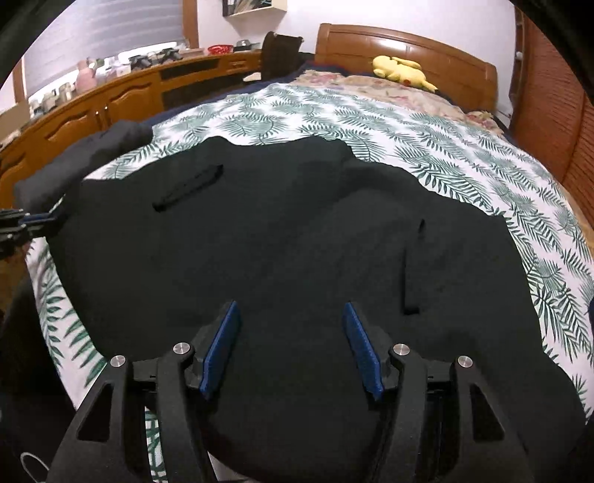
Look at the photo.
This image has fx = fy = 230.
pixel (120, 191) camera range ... 22.3 cm
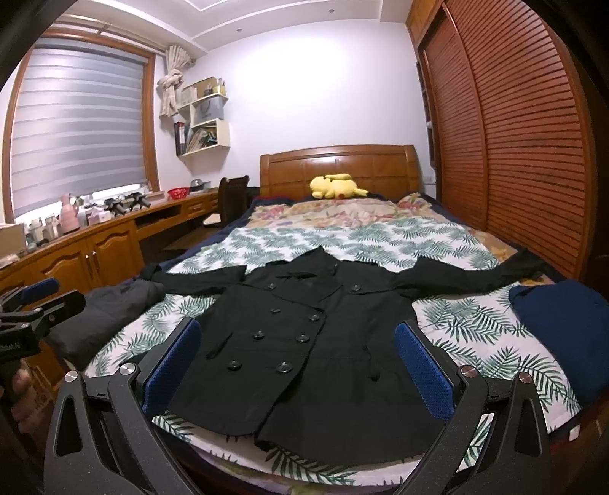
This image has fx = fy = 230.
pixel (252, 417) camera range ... 21.6 cm
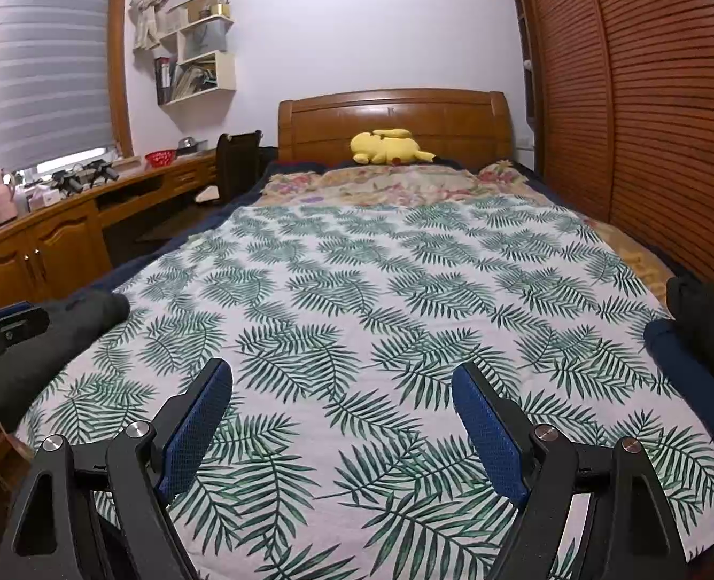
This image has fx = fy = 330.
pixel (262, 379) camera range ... 40.4 cm
